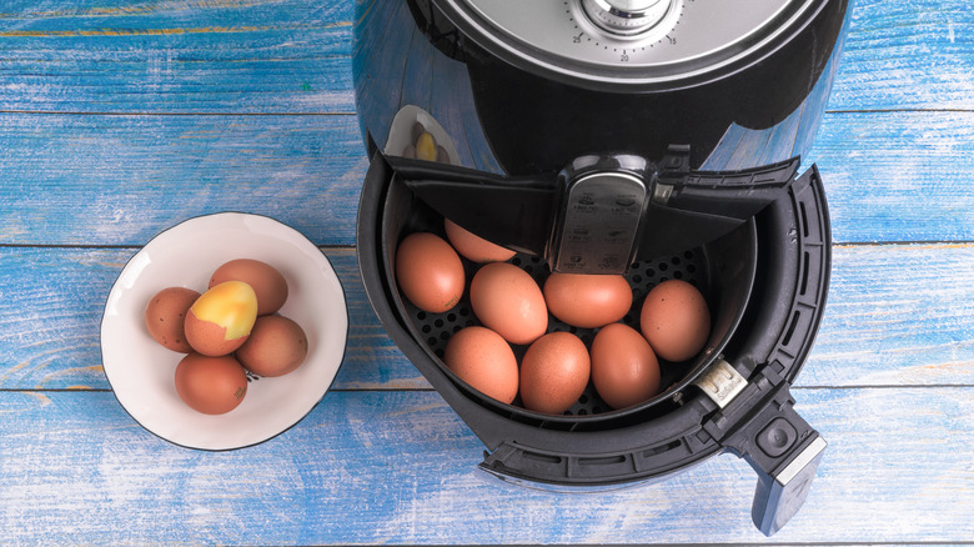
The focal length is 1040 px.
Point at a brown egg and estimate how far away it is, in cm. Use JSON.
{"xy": [587, 299], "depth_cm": 66.1}
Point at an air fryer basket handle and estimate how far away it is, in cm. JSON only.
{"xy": [778, 458], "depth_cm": 57.4}
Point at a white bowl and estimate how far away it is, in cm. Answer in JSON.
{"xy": [194, 272], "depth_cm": 74.1}
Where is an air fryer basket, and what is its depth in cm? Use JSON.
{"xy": [677, 415], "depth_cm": 58.4}
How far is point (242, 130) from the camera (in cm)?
79.6
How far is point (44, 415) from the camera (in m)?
0.749
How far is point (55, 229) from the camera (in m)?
0.781
